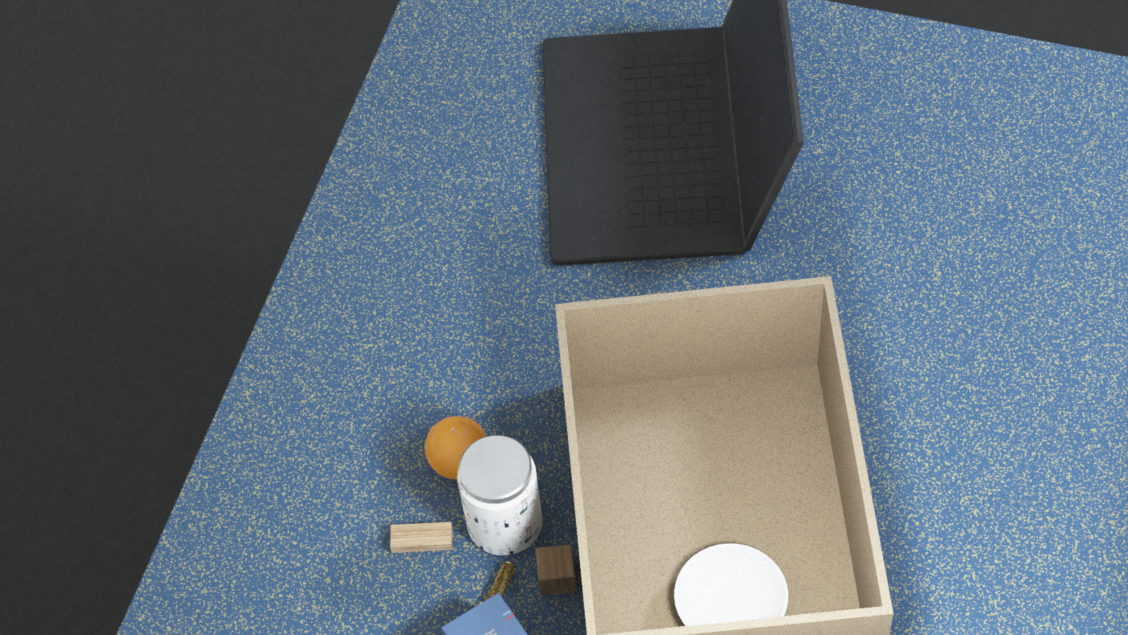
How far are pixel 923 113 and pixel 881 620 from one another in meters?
0.78

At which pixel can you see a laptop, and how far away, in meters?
(669, 137), 2.572 meters

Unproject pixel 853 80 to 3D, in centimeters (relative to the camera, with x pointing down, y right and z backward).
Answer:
(-29.7, 36.3, -261.9)

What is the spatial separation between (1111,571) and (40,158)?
7.041ft

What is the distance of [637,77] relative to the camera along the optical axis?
8.611 ft

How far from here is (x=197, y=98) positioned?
3.72 meters

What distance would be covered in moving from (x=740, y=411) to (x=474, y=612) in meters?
0.41

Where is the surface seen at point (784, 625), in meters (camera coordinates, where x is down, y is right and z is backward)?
(0.302, 0.216, -2.044)

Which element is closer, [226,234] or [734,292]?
[734,292]

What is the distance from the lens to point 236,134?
3668 millimetres

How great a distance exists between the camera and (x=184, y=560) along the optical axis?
2.31m

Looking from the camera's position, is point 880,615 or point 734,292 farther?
point 734,292

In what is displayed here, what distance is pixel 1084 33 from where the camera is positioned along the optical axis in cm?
368.1

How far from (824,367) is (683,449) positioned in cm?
18.2

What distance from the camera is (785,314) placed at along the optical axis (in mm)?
2300

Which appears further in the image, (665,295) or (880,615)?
(665,295)

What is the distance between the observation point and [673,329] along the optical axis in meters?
2.31

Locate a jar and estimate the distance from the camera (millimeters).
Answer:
(499, 495), 2180 millimeters

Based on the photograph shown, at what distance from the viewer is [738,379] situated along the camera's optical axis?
94.07 inches
